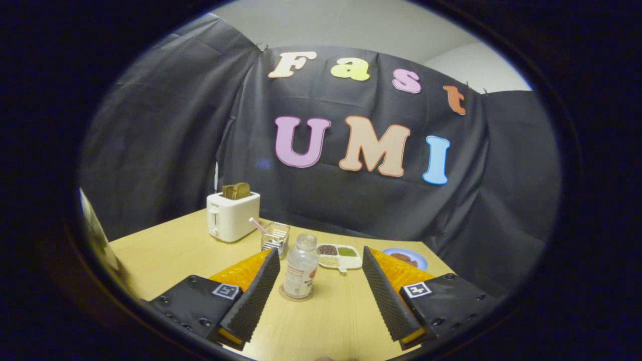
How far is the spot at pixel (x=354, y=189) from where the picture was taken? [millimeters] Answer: Around 808 mm
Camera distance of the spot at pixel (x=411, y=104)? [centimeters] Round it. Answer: Around 74 cm
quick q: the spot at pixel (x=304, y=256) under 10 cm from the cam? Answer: Nope
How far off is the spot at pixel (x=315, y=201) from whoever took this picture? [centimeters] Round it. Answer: Around 85 cm
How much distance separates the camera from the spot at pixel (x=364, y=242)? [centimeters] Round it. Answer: Around 63 cm
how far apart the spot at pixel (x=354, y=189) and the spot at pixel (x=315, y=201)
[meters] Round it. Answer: Around 0.21 m
